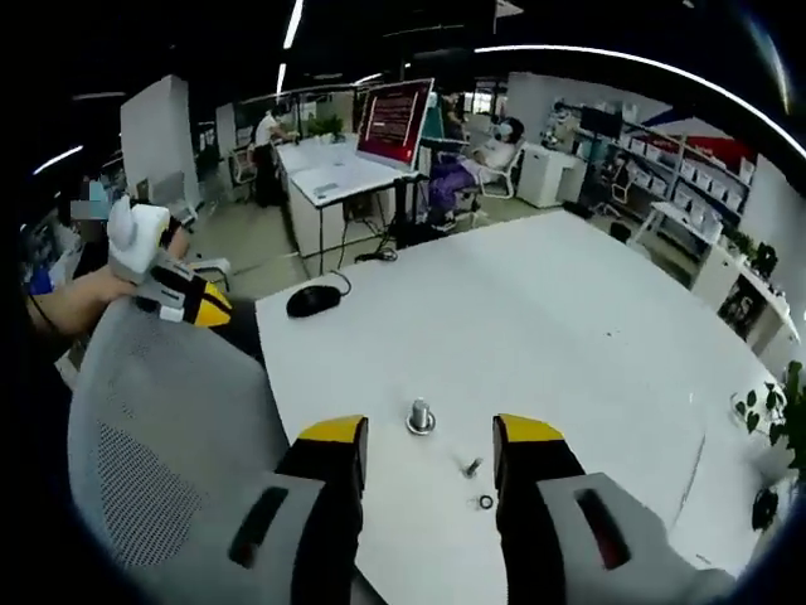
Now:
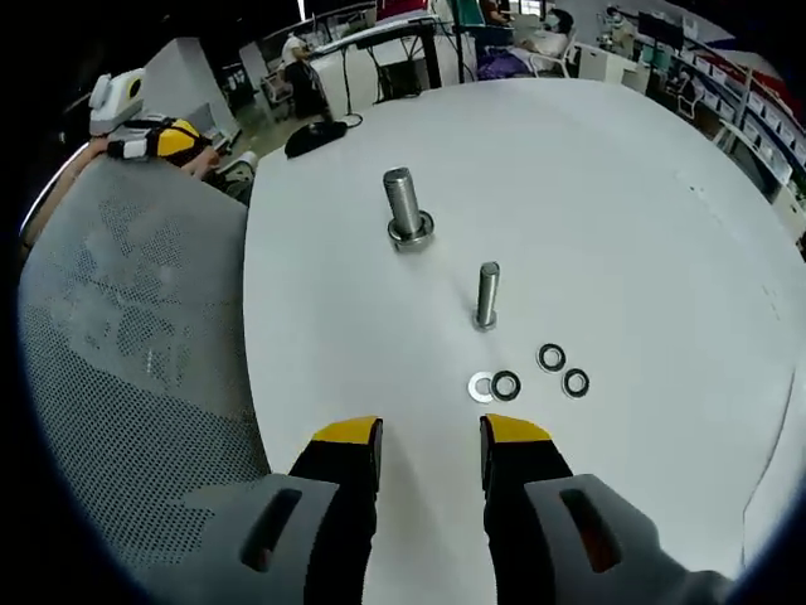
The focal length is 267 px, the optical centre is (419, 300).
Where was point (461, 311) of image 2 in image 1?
[452, 469]
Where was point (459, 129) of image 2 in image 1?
[433, 313]
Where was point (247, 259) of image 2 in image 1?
[284, 422]
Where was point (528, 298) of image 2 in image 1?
[488, 456]
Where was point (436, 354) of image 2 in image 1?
[442, 492]
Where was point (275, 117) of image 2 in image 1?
[236, 197]
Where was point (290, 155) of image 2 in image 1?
[292, 315]
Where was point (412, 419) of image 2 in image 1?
[435, 524]
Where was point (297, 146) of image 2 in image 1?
[299, 307]
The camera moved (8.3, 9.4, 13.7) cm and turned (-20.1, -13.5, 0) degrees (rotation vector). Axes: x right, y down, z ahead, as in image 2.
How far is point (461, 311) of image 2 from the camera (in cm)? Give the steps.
Match in image 1: (452, 469)
Lens distortion: too large to triangulate
Estimated depth ≈ 17.8 cm
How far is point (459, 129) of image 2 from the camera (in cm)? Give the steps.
Match in image 1: (433, 313)
Lens distortion: too large to triangulate
Estimated depth ≈ 31.2 cm
